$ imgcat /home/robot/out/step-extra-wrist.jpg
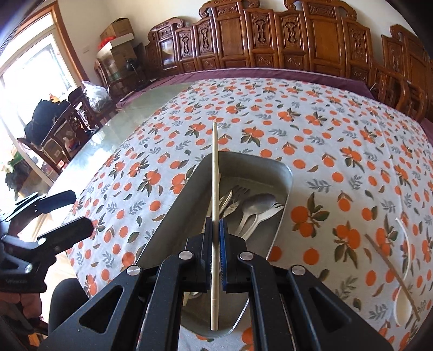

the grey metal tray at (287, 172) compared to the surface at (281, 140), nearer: the grey metal tray at (287, 172)
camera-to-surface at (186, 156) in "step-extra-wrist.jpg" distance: 32.8 centimetres
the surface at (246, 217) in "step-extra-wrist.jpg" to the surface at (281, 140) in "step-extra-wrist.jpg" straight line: 17.9 centimetres
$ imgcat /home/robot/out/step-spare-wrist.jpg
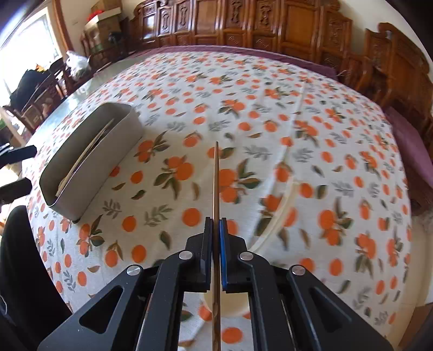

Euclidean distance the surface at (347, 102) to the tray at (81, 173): 58.2 centimetres
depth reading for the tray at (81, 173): 17.0 centimetres
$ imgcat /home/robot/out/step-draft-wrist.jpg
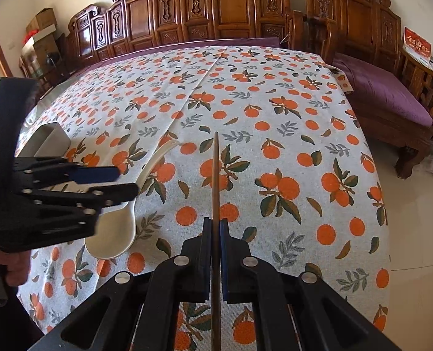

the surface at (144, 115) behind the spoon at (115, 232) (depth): 13.5 centimetres
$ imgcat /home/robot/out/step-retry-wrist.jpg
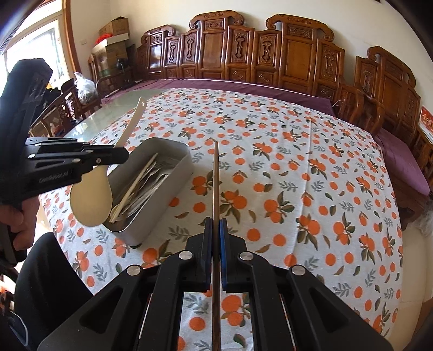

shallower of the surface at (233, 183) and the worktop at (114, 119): the surface at (233, 183)
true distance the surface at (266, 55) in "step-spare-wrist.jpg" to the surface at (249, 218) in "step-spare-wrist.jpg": 105.0 centimetres
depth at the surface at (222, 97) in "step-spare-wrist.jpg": 30.2 centimetres
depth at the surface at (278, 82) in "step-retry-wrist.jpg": 102.5 centimetres
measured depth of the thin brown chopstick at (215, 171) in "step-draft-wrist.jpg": 15.3 centimetres
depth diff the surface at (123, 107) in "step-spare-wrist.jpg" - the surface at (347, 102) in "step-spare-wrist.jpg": -5.6 centimetres
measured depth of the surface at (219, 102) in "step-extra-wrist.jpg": 45.3 centimetres
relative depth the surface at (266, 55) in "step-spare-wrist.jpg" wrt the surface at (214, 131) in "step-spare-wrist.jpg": 52.0 centimetres
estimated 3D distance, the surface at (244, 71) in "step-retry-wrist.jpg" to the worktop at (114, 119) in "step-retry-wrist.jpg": 103.8 centimetres
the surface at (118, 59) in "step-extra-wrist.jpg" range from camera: 120.5 centimetres
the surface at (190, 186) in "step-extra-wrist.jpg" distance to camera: 21.4 centimetres
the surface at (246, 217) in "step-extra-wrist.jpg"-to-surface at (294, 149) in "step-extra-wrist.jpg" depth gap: 7.6 centimetres
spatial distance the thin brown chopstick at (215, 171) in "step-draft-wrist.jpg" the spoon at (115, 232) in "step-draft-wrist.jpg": 12.0 centimetres
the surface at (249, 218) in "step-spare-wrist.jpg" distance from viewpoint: 17.5 centimetres
